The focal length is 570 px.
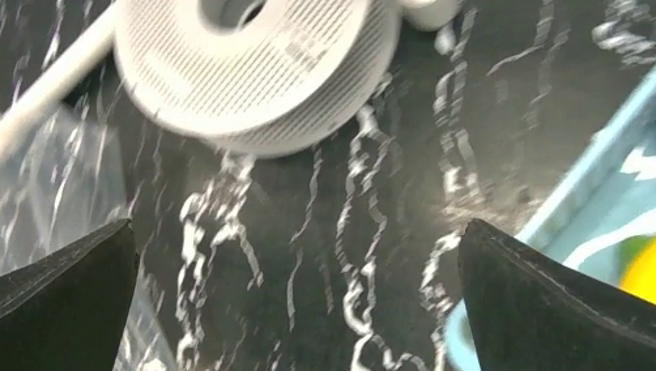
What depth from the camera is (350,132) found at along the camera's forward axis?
15.82 inches

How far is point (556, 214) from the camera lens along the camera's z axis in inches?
11.36

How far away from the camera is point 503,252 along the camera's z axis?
4.70 inches

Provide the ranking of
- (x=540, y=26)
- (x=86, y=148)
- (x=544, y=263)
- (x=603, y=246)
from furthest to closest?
(x=86, y=148) > (x=540, y=26) > (x=603, y=246) > (x=544, y=263)

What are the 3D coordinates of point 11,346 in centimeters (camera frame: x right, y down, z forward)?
(-4.8, 2.5, 8.5)

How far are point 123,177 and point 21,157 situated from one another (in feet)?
0.407

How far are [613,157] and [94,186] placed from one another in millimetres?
390

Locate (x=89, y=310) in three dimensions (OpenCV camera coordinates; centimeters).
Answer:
(-4.9, 2.5, 11.5)

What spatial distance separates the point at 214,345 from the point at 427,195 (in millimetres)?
186

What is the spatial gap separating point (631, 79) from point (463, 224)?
0.133 m

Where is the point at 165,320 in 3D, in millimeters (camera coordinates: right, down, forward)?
(-123, 102, 428)

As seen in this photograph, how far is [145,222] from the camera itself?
0.450m

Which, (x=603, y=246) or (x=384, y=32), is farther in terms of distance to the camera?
(x=384, y=32)

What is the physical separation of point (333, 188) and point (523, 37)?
0.161m

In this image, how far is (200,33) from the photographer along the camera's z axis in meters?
0.380

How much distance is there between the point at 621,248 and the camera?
1.080ft

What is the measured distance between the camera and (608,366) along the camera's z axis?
7.9 cm

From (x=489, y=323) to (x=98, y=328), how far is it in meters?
0.085

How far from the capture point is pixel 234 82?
1.192 feet

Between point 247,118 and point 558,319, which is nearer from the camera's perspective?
point 558,319

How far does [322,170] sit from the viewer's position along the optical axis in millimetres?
404

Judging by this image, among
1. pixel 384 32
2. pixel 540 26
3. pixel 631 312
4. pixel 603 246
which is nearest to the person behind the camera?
pixel 631 312

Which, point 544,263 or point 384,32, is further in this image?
point 384,32
